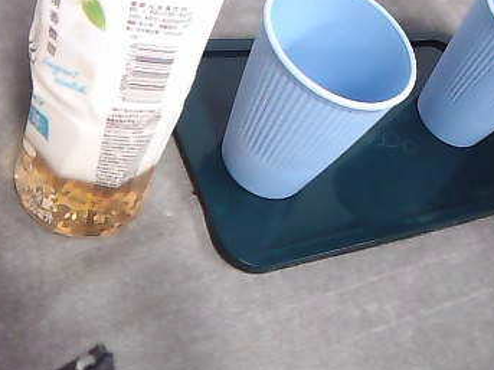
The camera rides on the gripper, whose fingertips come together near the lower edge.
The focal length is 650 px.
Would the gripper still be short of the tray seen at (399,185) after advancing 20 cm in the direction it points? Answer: yep
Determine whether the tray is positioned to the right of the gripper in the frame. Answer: yep
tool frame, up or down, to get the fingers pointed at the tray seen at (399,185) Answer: down
